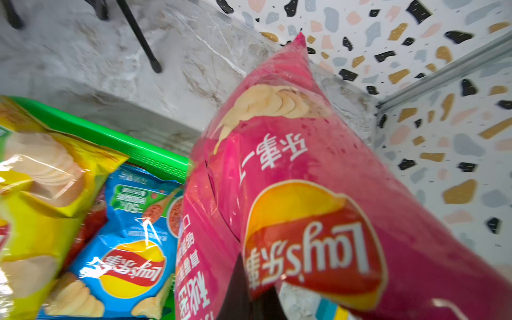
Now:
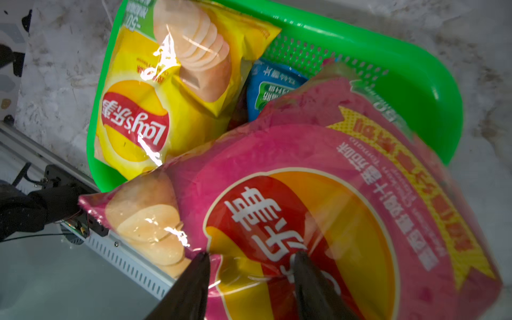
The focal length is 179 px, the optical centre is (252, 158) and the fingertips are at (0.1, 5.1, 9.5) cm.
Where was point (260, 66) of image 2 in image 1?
[117, 171]
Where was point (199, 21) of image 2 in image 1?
[55, 152]
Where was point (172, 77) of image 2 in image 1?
[19, 192]
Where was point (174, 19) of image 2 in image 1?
[29, 149]
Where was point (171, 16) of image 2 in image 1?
[26, 147]
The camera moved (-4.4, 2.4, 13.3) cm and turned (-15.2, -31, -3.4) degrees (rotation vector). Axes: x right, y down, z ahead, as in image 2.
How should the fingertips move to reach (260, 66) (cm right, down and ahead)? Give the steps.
In image 1: (117, 171)
Lens distortion: small, but non-square pixels can throw off triangulation
Depth by eye ≈ 20.2 cm
Right of the camera ≈ 1.0 cm
Down from the camera ≈ -9.7 cm
Offset = (right, down, depth) − fingertips = (1.0, -9.7, 20.2) − (0.1, 5.1, 9.5) = (0.9, -14.8, 10.7) cm
If I closed now, would that point be between the fingertips? no
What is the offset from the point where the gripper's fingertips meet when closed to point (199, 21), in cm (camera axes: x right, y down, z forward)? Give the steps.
In image 1: (55, 152)
Lens distortion: small, but non-square pixels can throw off triangulation
Depth by eye ≈ 14.8 cm
Right of the camera ≈ -4.4 cm
Down from the camera ≈ -10.6 cm
Offset = (right, down, depth) − fingertips = (-4.4, -10.6, 14.8) − (0.1, 5.1, 9.5) = (-4.5, -15.7, 5.3) cm
If I closed now, would that point be between the fingertips? no
